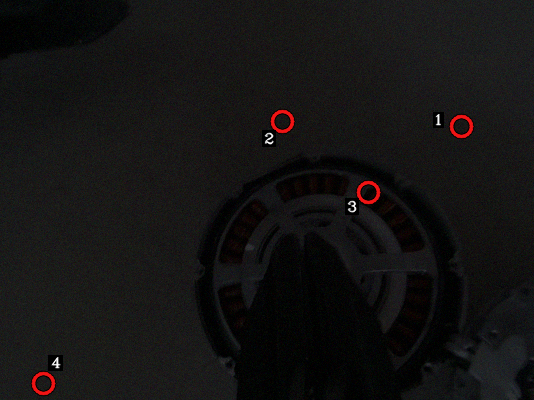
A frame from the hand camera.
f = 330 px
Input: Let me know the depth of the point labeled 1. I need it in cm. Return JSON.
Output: {"estimate_cm": 15.4}
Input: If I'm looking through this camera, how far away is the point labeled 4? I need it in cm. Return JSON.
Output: {"estimate_cm": 14.2}
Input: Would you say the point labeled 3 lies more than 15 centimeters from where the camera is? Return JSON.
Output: {"estimate": false}
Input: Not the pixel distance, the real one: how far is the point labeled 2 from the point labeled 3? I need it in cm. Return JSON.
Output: {"estimate_cm": 7.7}
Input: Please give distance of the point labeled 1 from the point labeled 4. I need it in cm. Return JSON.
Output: {"estimate_cm": 22.1}
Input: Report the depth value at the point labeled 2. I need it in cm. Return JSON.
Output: {"estimate_cm": 17.0}
